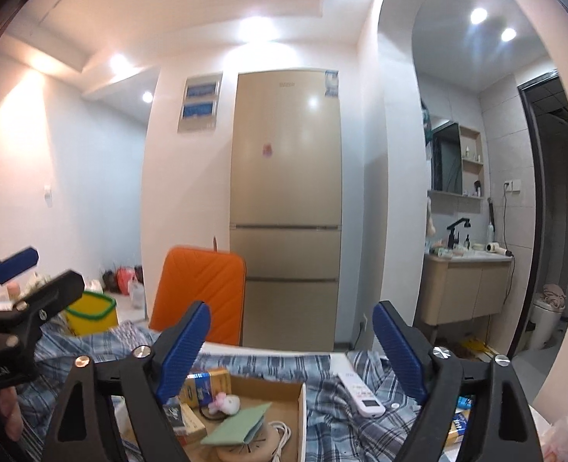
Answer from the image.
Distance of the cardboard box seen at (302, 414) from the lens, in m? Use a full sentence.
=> The estimated depth of the cardboard box seen at (302, 414) from the camera is 0.248 meters.
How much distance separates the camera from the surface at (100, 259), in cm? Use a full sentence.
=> In this image, the depth of the surface at (100, 259) is roughly 241.7 centimeters.
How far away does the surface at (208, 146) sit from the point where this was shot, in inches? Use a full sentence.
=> The surface at (208, 146) has a depth from the camera of 62.3 inches.
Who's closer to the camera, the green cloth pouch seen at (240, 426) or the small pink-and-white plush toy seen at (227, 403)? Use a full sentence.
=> Of the green cloth pouch seen at (240, 426) and the small pink-and-white plush toy seen at (227, 403), nearest the camera position is the green cloth pouch.
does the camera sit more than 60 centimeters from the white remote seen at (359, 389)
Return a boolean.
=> False
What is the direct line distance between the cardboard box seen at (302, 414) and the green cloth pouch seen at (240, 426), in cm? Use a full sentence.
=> The Euclidean distance from the cardboard box seen at (302, 414) to the green cloth pouch seen at (240, 426) measures 8.5 centimeters.
